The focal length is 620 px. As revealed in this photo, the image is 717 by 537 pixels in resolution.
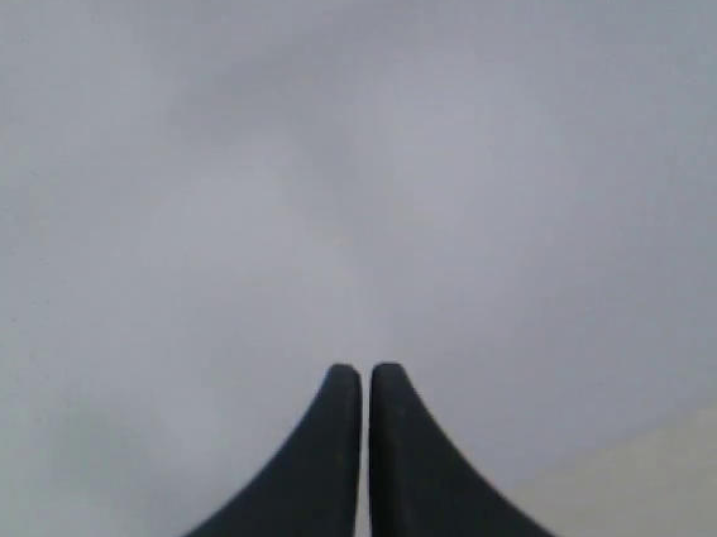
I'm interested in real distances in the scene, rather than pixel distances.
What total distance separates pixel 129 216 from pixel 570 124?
44.1 cm

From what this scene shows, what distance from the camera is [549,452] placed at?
653 millimetres

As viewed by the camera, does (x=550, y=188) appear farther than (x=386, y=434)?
Yes

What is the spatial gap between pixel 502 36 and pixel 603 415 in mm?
389

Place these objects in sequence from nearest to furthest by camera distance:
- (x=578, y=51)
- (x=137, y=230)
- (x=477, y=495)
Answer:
(x=477, y=495) < (x=578, y=51) < (x=137, y=230)

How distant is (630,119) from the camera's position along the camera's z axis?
0.56m

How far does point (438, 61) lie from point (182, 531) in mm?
561

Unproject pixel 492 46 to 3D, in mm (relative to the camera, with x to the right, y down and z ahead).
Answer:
(123, -204, 562)

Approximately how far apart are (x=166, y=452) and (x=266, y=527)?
0.67 meters

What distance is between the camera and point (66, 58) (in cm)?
61.7

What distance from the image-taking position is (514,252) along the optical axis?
0.61 meters

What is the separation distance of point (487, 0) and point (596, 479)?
0.48m

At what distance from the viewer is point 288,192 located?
0.61 meters

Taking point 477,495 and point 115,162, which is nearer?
point 477,495

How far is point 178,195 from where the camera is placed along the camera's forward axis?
625mm

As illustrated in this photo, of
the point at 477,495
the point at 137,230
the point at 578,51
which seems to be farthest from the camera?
the point at 137,230

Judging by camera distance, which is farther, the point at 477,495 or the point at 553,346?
the point at 553,346

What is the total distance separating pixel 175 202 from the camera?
62.7cm

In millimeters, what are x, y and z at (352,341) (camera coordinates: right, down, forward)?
(-6, 74, 635)

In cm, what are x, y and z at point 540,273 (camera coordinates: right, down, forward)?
(17.9, 0.5, 61.1)

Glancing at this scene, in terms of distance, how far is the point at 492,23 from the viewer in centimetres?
55.9

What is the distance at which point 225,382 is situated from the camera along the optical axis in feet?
2.15

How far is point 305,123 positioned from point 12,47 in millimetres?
304
